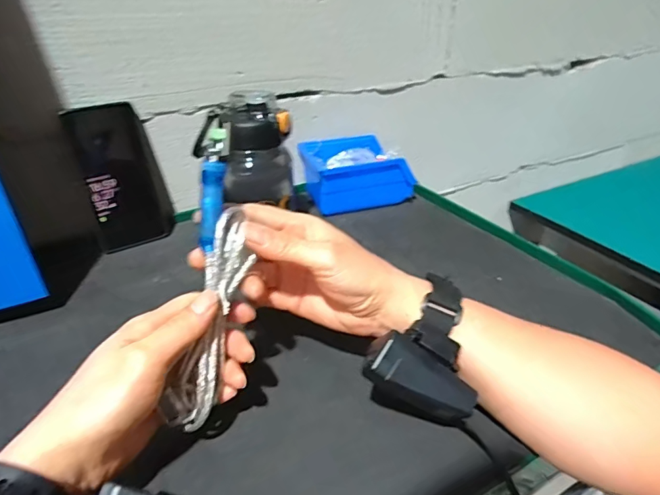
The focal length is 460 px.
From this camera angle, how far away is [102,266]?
50.2 cm

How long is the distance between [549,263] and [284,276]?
1.029 feet

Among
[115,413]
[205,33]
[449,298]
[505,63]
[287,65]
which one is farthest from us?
[505,63]

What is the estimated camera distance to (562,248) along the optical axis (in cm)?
90.6

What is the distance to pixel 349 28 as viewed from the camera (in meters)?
0.614

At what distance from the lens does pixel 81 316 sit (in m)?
0.443

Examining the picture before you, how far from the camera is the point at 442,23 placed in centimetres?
69.0

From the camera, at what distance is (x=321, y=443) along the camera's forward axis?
1.085 ft

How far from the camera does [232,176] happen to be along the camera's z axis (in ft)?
1.656

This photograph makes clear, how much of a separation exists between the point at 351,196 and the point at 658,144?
1131 mm

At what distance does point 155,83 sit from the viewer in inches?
20.67

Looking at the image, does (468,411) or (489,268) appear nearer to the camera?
(468,411)

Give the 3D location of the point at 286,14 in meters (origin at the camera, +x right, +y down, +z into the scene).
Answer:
(-0.055, -0.292, 0.571)

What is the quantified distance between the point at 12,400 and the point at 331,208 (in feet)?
1.295

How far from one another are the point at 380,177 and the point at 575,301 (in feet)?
0.914

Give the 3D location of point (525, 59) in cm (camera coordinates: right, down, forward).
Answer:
(47.4, -45.6, 110.4)

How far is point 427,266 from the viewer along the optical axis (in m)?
0.515

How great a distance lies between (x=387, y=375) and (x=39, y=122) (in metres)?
0.432

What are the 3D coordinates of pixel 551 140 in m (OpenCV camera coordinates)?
(0.782, -0.376, 1.610)

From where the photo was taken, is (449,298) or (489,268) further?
(489,268)

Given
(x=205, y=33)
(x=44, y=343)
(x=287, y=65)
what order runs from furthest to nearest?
(x=287, y=65), (x=205, y=33), (x=44, y=343)

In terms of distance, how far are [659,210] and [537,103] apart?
0.676m

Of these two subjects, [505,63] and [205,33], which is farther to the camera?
[505,63]
